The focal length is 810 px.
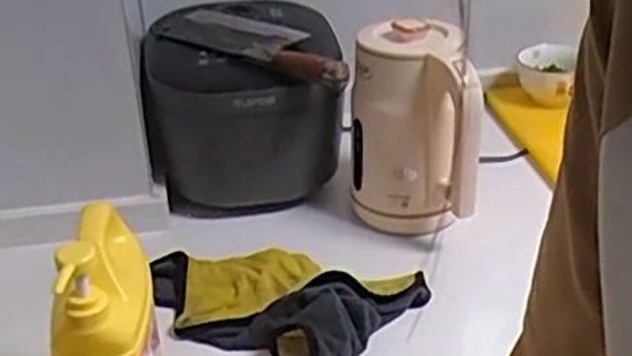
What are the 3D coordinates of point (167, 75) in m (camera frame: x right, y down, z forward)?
(-0.187, -0.129, 1.021)

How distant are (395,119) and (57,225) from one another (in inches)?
18.78

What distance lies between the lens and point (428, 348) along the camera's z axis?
1144mm

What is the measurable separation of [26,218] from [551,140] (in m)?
0.78

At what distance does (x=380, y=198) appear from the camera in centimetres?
103.7

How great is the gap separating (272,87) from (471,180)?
267 millimetres

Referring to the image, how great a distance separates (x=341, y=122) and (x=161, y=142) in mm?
256

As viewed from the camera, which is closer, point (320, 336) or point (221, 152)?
point (320, 336)

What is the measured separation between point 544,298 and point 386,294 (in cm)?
56.1

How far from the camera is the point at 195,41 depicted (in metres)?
1.12

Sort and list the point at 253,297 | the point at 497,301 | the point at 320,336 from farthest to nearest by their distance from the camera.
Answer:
the point at 497,301
the point at 253,297
the point at 320,336

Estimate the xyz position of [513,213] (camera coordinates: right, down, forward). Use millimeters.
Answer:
(301, 54, 1224)

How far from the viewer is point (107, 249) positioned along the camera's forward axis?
26.96 inches

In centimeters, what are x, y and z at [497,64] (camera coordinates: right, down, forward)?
(31.9, -20.0, 141.1)

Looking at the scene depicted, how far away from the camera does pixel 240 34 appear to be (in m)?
1.11

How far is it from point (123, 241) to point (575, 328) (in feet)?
1.53

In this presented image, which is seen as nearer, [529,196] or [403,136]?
[403,136]

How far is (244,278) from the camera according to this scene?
0.95 metres

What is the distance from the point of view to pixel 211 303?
933 mm

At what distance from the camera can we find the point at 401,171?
1010mm

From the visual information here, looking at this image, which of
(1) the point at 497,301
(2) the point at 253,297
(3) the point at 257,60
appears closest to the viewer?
(2) the point at 253,297

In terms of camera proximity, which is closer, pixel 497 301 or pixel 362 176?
pixel 362 176

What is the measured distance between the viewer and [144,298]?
67.3cm
